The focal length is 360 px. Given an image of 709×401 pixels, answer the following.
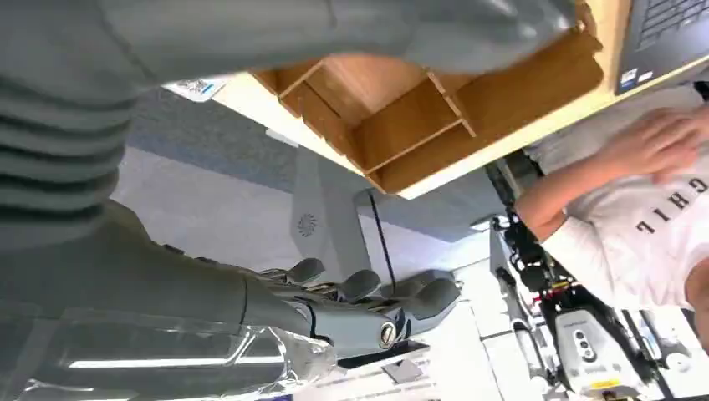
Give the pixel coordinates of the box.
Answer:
[418, 117]

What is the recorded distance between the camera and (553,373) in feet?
5.79
